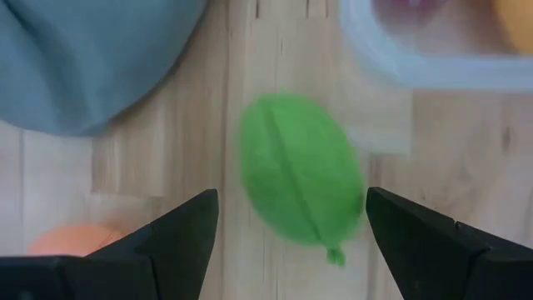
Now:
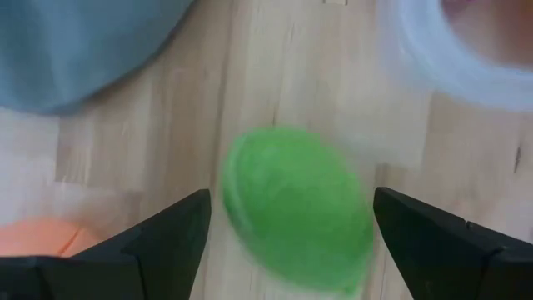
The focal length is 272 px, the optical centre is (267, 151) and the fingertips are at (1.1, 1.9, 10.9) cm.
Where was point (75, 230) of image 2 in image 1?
[109, 233]
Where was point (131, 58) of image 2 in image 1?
[146, 82]
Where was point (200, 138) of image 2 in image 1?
[209, 145]
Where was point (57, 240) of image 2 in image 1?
[93, 243]
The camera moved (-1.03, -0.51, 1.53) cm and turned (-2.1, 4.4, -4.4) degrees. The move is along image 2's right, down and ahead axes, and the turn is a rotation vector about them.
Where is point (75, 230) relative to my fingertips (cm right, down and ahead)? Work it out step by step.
Match in image 1: (109, 233)
Lens distortion: small
Corrected for the turn = (109, 233) rotated by (2.1, -4.4, 4.4) degrees = (76, 212)
Shift in y = 212 − 230 = -18 px
Pixels from centre = 212 − 151 = 61 px
Depth = (focal length × move down − pixels from centre × move ahead) ÷ shift = (272 × (-0.51) − 61 × 1.53) ÷ (-18) = (-138.72 − 93.33) ÷ (-18) = -232.05 ÷ (-18) = 12.9 cm
Right of the camera = (x − centre x) × depth ÷ focal length = (75 − 267) × 12.9 ÷ 272 = -9.1 cm
Down from the camera = (y − centre y) × depth ÷ focal length = (230 − 151) × 12.9 ÷ 272 = 3.7 cm
From the fingertips = (right, down, depth) − fingertips = (-9.1, 3.7, 12.9) − (1.1, 1.9, 10.9) = (-10.2, 1.8, 2.0) cm
Between the fingers? no
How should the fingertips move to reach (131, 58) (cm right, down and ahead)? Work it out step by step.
Match in image 1: (146, 82)
Lens distortion: small
Corrected for the turn = (146, 82) rotated by (2.1, -4.4, 4.4) degrees = (125, 58)
Shift in x = 125 − 131 = -6 px, too small to triangulate
Estimated depth ≈ 11.3 cm
Right of the camera = (x − centre x) × depth ÷ focal length = (131 − 267) × 11.3 ÷ 272 = -5.7 cm
Down from the camera = (y − centre y) × depth ÷ focal length = (58 − 151) × 11.3 ÷ 272 = -3.9 cm
From the fingertips = (right, down, depth) − fingertips = (-5.7, -3.9, 11.3) − (1.1, 1.9, 10.9) = (-6.8, -5.8, 0.4) cm
Between the fingers? no
